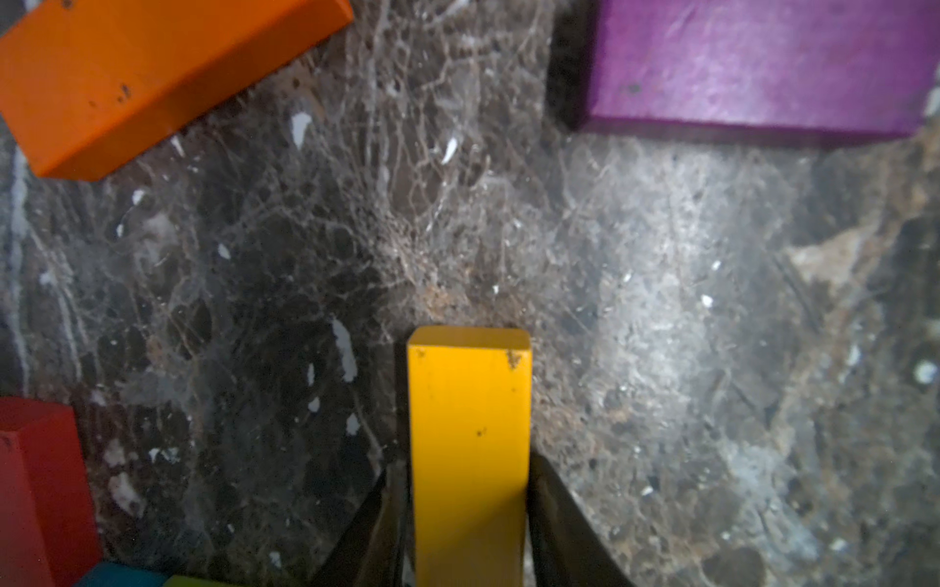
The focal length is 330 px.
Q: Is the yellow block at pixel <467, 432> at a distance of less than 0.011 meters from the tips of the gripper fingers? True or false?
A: False
